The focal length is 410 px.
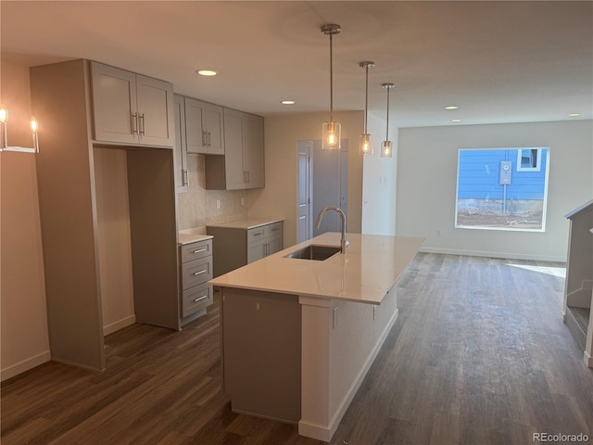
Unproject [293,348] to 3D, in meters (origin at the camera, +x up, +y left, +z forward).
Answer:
(-0.74, 0.02, 2.40)

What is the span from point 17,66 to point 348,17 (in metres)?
2.51

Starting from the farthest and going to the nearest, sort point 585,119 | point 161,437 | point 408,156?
1. point 408,156
2. point 585,119
3. point 161,437

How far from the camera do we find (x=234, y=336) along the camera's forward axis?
2562 mm

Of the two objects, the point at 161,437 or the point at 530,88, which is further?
the point at 530,88

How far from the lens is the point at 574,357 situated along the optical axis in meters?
3.41

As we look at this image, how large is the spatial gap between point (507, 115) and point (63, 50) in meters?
5.66

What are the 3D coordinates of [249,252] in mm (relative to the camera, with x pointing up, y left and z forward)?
(-371, 576, 5004)

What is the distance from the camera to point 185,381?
3020 mm

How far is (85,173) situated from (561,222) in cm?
719

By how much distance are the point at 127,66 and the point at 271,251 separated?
3.13 meters

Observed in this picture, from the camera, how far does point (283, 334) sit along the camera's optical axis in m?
2.42

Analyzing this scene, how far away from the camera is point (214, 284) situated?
2.45 m

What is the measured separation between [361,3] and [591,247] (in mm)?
3710

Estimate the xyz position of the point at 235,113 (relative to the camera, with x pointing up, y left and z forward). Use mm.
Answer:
(1384, 772, 5168)

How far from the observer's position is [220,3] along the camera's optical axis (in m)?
1.96

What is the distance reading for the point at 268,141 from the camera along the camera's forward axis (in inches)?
231

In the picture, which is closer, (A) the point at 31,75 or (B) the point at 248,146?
(A) the point at 31,75

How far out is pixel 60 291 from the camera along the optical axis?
3252 millimetres

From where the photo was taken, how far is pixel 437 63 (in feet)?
10.00

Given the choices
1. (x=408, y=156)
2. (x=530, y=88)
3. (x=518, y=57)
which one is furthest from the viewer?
(x=408, y=156)

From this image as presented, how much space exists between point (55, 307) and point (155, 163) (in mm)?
1494
